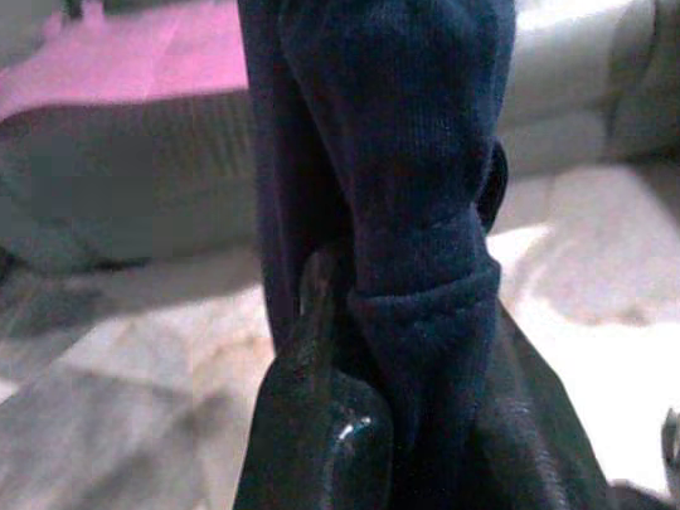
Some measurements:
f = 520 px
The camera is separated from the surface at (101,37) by 92.1 centimeters.
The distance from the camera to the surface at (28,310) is 110.8 centimeters.
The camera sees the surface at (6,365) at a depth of 102.5 centimeters.
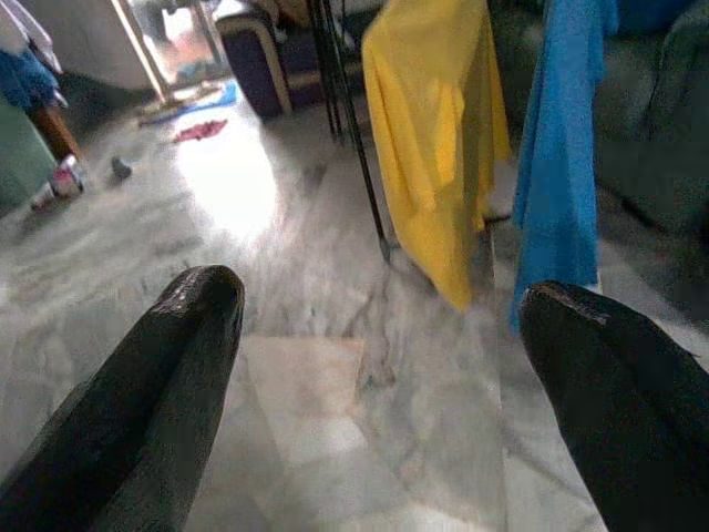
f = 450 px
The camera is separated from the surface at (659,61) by 91.1 centimeters.
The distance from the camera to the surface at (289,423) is 93.1 centimeters.
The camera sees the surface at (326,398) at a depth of 95.6 centimeters.
